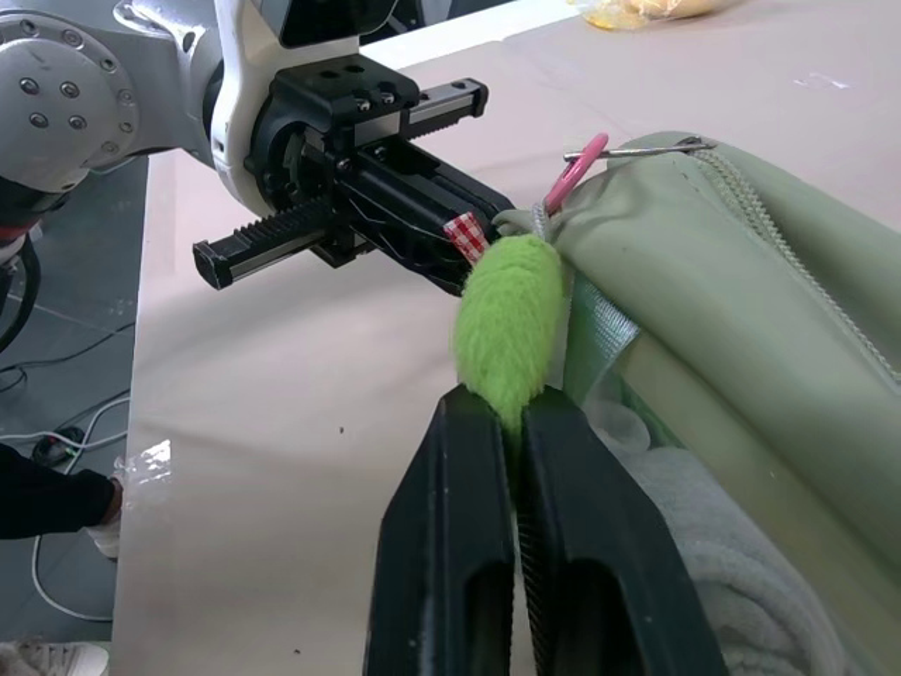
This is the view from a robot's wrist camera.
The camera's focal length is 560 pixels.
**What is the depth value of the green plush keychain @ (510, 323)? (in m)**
approx. 0.089 m

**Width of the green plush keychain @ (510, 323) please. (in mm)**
approx. 17 mm

